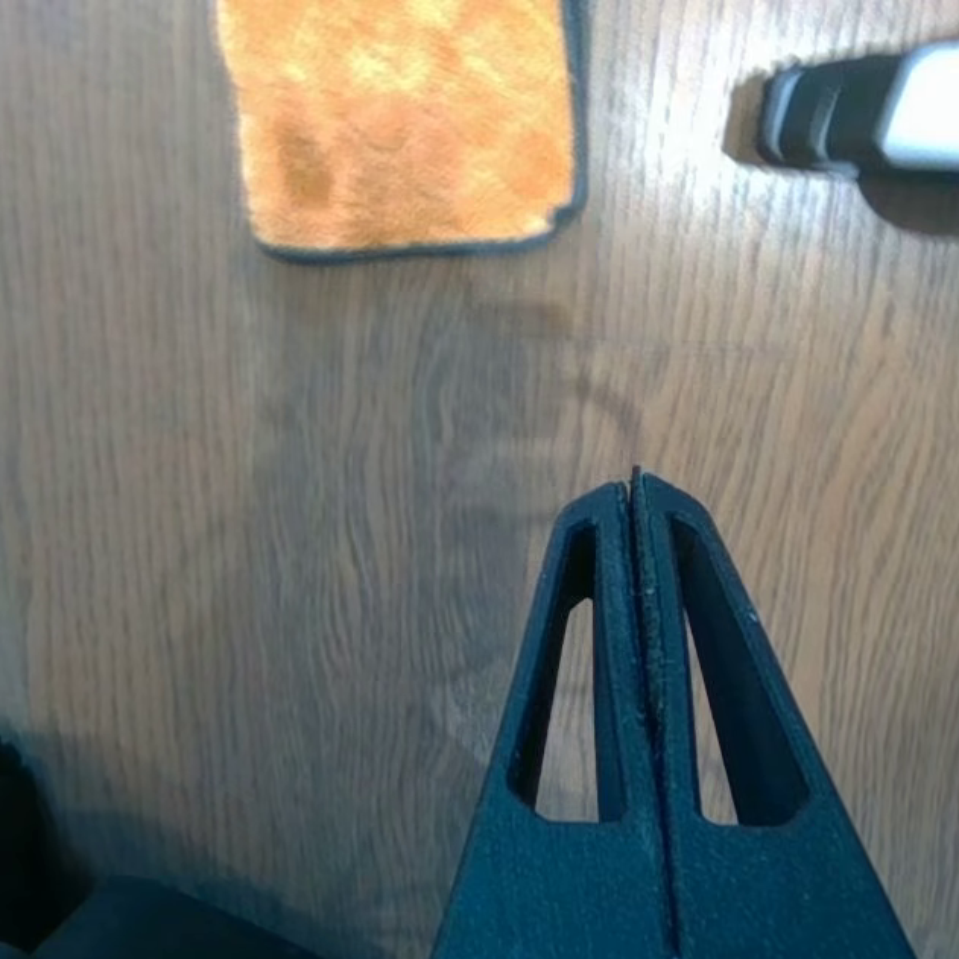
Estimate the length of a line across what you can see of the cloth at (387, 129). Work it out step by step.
Physical span ~ 14.1 cm
Edges: (236, 129), (581, 129)
Span in the image = 581 - 236 = 345 px
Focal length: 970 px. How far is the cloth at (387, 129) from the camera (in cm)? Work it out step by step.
Depth = focal length * physical span / span in the image = 970 * 14.1 / 345 = 39.6 cm
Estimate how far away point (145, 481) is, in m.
0.458
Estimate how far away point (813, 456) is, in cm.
44.1
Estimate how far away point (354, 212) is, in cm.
40.5
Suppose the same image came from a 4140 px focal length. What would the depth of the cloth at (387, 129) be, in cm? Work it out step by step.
Depth = focal length * physical span / span in the image = 4140 * 14.1 / 345 = 169.2 cm
